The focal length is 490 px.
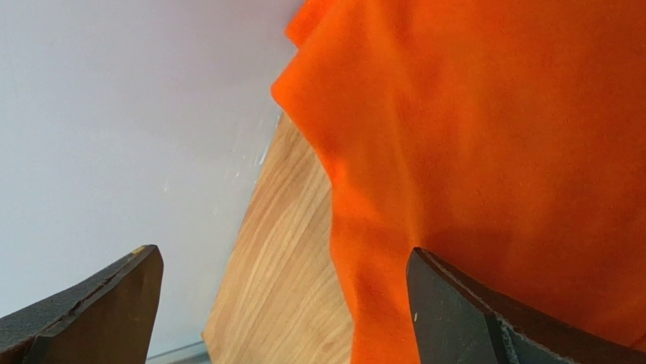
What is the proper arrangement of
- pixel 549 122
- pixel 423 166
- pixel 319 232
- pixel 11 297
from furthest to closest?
pixel 11 297 → pixel 319 232 → pixel 423 166 → pixel 549 122

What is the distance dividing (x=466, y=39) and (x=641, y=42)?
43mm

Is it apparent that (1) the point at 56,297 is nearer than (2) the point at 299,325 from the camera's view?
Yes

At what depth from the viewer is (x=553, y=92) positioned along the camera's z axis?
0.117 meters

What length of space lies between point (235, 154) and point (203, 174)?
19mm

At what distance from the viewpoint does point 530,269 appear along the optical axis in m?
0.129

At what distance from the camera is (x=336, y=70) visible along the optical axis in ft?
0.554

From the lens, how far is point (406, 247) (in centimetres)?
16.4

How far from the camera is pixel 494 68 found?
128mm

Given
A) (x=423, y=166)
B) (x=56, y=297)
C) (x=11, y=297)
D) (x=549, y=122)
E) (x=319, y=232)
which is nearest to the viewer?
(x=56, y=297)

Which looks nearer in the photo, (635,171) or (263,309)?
(635,171)

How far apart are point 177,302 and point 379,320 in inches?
8.60

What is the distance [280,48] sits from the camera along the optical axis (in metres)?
0.198

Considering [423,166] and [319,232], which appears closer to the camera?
[423,166]

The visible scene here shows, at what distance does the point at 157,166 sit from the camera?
0.721 ft

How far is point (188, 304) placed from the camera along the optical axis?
361 millimetres

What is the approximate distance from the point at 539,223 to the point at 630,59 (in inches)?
1.64

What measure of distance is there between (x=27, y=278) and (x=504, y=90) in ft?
0.787

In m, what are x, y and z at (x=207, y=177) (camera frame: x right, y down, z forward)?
(-0.058, -0.002, 0.243)

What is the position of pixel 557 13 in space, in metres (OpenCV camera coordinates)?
(0.051, -0.037, 0.113)

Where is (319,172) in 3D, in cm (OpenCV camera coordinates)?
(-0.2, -0.4, 20.8)

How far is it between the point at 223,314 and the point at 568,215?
0.287 meters

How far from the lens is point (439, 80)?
0.144 m
